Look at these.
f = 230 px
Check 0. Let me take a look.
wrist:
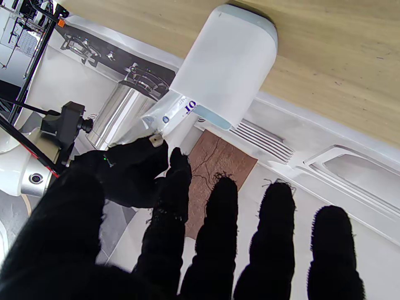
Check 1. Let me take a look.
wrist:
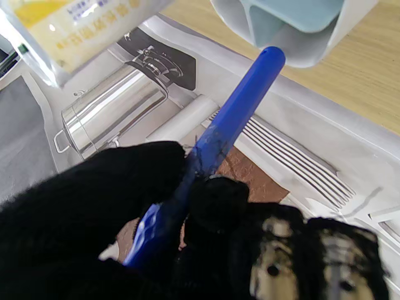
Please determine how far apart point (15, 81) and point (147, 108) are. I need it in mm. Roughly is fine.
619
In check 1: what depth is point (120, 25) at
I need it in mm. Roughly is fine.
108
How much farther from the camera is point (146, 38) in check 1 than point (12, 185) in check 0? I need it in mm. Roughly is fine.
393
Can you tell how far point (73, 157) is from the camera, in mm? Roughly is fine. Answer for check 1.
502
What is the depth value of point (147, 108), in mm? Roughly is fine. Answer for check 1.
508
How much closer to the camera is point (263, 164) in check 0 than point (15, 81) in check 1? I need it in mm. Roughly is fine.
246
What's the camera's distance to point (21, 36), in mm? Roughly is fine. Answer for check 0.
4175
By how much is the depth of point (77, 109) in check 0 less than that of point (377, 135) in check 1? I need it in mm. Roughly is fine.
40
